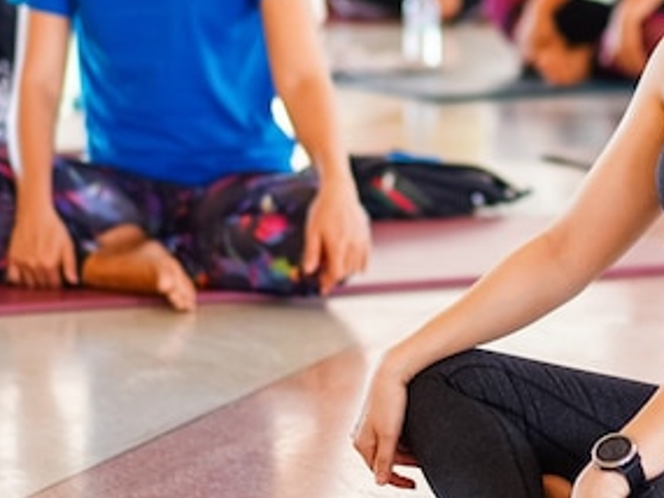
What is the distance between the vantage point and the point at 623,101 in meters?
6.54

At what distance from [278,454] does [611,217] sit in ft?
2.29

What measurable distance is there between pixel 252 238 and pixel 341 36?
4179 mm

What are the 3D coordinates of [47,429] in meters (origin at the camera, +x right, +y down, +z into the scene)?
(-0.36, 0.23, 3.21)

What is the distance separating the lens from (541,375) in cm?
250

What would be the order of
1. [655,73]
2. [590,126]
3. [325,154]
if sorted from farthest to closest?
[590,126] > [325,154] > [655,73]

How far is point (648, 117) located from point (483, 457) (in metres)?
0.40

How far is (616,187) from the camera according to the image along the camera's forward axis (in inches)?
99.9

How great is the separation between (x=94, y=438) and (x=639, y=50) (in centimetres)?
356

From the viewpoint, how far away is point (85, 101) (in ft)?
13.8

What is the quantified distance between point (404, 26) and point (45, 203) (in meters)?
4.41

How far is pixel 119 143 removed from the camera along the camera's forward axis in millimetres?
4161

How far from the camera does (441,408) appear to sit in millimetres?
2447

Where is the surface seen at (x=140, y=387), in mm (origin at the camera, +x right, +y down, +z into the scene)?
(-262, 190, 3430)

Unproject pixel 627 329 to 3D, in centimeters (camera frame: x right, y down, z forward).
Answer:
(45, 12, 376)

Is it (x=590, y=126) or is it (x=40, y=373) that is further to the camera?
(x=590, y=126)

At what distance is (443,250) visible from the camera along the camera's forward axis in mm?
4396

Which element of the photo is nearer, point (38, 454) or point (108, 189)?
point (38, 454)

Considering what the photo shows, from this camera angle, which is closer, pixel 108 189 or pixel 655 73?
pixel 655 73

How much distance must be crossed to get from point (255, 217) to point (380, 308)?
25cm

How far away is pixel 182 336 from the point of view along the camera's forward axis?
12.3 feet

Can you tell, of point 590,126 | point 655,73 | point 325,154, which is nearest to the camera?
point 655,73

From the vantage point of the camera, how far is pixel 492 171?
206 inches
